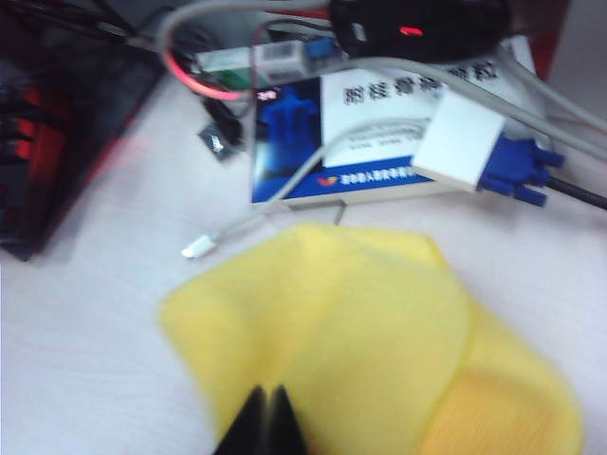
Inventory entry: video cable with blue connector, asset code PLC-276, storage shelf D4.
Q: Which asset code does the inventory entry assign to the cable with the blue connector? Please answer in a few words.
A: PLC-276
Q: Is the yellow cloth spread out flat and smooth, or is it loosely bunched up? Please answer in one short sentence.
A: The yellow cloth is loosely bunched up.
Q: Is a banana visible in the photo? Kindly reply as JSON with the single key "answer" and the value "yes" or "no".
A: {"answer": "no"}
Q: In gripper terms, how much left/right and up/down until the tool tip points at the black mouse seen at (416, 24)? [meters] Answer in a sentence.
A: The sideways and vertical offset from the gripper's axis to the black mouse seen at (416, 24) is 0.071m to the right and 0.048m up.
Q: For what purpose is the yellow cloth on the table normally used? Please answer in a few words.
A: Wiping and cleaning surfaces.
